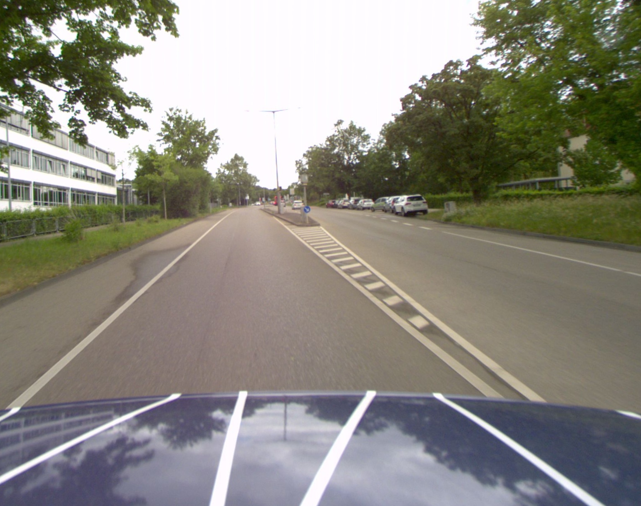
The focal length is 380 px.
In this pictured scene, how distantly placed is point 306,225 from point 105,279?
14.6m

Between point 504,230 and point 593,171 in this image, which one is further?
point 593,171

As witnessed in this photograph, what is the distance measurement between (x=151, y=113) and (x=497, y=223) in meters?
15.1

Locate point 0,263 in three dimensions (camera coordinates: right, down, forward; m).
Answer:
(-7.59, 0.33, 7.78)

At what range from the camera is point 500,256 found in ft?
38.1

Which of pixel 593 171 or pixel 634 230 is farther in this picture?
pixel 593 171

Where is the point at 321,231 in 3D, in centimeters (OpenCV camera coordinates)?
(-16, -114, 1967)

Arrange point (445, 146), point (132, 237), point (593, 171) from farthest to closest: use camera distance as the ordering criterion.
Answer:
1. point (593, 171)
2. point (445, 146)
3. point (132, 237)

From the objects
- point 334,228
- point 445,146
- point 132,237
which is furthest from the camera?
point 445,146

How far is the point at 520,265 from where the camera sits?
33.6 feet

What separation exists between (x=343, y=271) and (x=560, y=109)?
42.0 ft

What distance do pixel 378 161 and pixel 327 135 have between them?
1100 centimetres

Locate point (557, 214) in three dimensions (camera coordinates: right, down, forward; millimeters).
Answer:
(8849, -1640, 16782)

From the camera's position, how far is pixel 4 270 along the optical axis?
24.0 ft

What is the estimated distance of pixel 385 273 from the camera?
29.2ft

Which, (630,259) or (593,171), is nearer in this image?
(630,259)

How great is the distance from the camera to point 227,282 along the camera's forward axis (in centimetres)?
779

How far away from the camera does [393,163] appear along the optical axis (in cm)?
6297

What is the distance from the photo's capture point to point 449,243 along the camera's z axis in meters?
14.3

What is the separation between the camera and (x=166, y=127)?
133 feet

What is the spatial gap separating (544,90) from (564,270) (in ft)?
30.8

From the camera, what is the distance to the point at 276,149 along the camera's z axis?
132 ft

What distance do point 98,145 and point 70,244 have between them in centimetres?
5226
